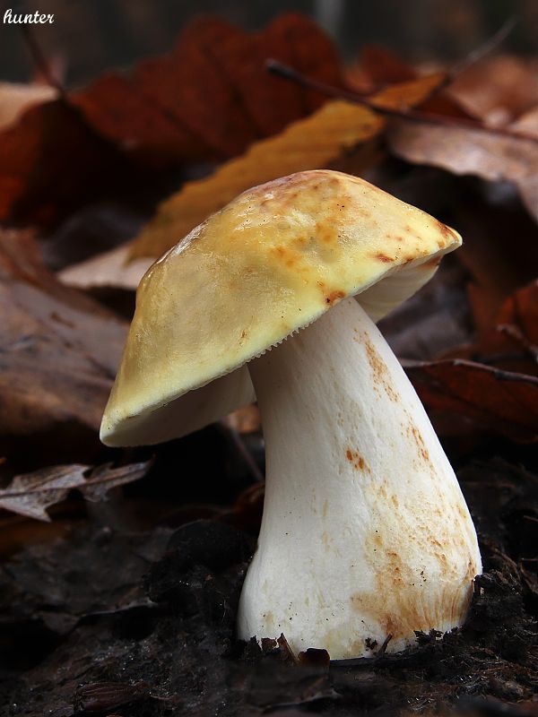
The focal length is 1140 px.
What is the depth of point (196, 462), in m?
0.274
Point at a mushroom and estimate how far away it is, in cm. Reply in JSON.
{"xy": [313, 403], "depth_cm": 20.3}
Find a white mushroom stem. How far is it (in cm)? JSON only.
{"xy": [351, 498], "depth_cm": 19.8}
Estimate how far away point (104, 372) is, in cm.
27.8
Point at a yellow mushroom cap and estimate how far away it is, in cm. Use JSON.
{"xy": [259, 293], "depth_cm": 18.0}
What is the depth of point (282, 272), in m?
0.180
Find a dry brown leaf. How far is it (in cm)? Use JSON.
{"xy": [278, 162], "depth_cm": 31.2}
